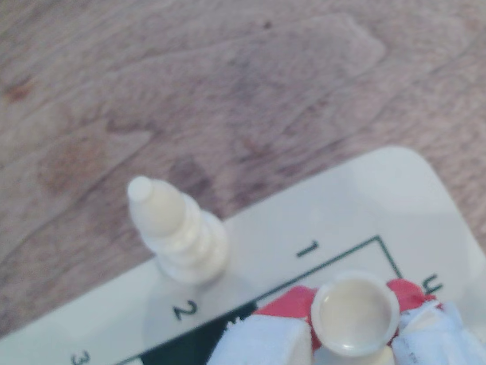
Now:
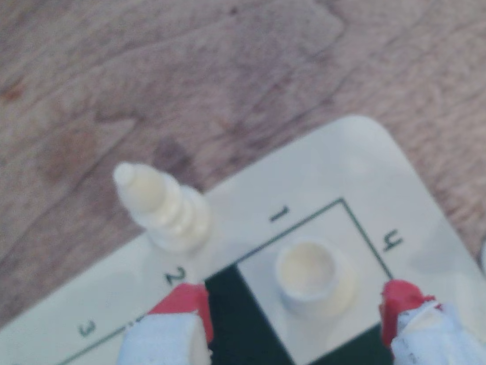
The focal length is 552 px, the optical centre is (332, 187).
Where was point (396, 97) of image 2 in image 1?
[441, 130]
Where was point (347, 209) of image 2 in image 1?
[384, 248]
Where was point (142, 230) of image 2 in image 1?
[151, 255]
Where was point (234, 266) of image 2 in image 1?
[252, 304]
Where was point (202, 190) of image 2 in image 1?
[221, 216]
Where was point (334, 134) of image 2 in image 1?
[372, 166]
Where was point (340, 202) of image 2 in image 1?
[376, 240]
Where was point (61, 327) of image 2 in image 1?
[52, 352]
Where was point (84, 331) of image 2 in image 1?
[76, 362]
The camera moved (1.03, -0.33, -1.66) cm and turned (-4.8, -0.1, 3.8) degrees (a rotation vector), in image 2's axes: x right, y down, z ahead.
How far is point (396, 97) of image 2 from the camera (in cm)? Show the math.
In image 1: (441, 130)
Lens distortion: small
Corrected for the turn = (441, 130) rotated by (4.8, 0.1, -3.8) degrees = (438, 75)
Parallax in x = 438 − 396 = 42 px
Pixels from centre = 438 − 332 = 106 px
Depth = (focal length × move right − pixels from centre × move ahead) ÷ parallax = (552 × 1.03 − 106 × (-1.66)) ÷ 42 = (568.56 − (-175.96)) ÷ 42 = 744.52 ÷ 42 = 17.7 cm
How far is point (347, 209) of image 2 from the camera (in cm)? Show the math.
In image 1: (384, 248)
Lens distortion: small
Corrected for the turn = (384, 248) rotated by (4.8, 0.1, -3.8) degrees = (387, 198)
Parallax in x = 387 − 347 = 40 px
Pixels from centre = 387 − 332 = 55 px
Depth = (focal length × move right − pixels from centre × move ahead) ÷ parallax = (552 × 1.03 − 55 × (-1.66)) ÷ 40 = (568.56 − (-91.3)) ÷ 40 = 659.86 ÷ 40 = 16.5 cm
